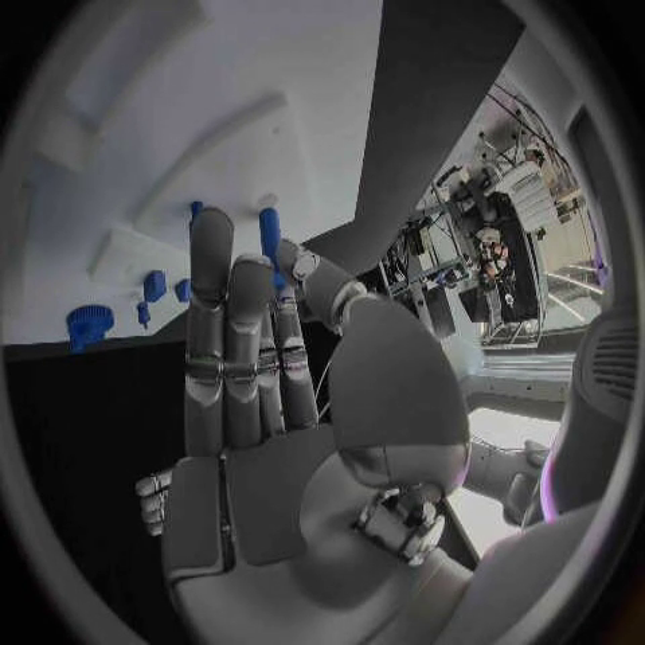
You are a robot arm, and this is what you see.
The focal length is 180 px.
Estimate the camera's range to the blue peg near 268,230. Reply in plain English.
Answer:
12.5 cm.
Along the camera's optical axis, how much farther is the point at 343,218 than the point at 180,199? Reply in plain English.
Answer:
By about 12.4 cm.
What distance is the point at 233,211 from the camera at? Reply in plain English.
Answer:
11.7 cm.
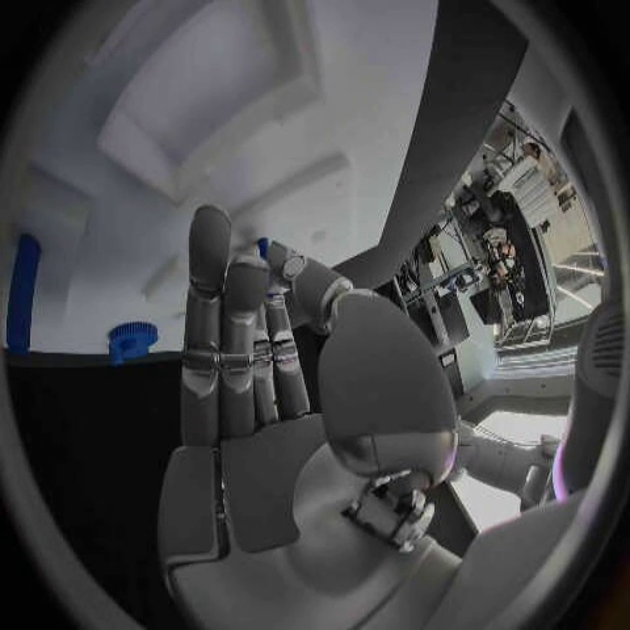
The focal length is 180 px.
Estimate the camera's range to the point at 365,194. Reply in plain English.
Answer:
12.9 cm.
Along the camera's optical axis, how much farther is the point at 370,236 than the point at 344,120? Reply in plain English.
Answer:
By about 14.2 cm.
What distance is the point at 377,205 from the camera at? Reply in plain English.
Answer:
14.9 cm.
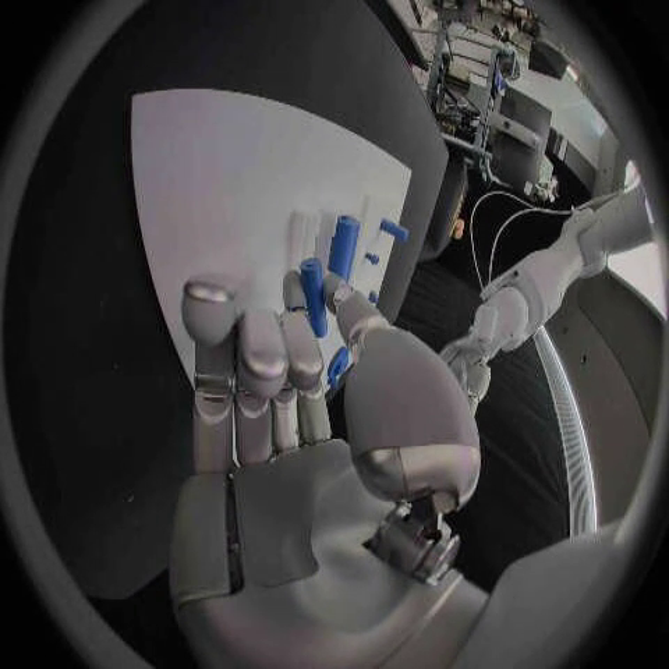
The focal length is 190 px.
Estimate the camera's range to the point at 367,282. Reply in plain English.
Answer:
32.2 cm.
Along the camera's optical axis, how much farther is the point at 378,212 than the point at 255,147? Reply in plain English.
Answer:
By about 15.6 cm.
What distance is the point at 179,223 from the camera at? Reply in plain English.
Answer:
7.8 cm.
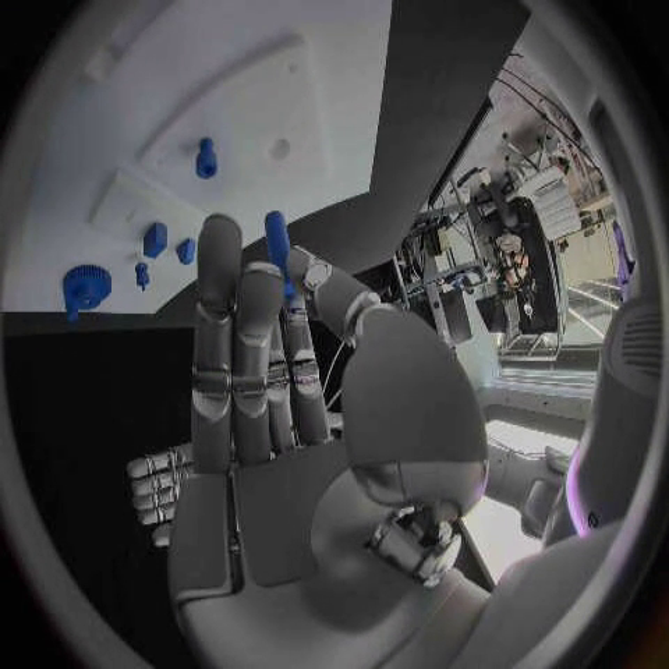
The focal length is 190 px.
Estimate the camera's range to the point at 167,239. Reply in plain English.
Answer:
13.0 cm.
What distance is the point at 333,248 from the camera at? Reply in plain English.
Answer:
35.9 cm.
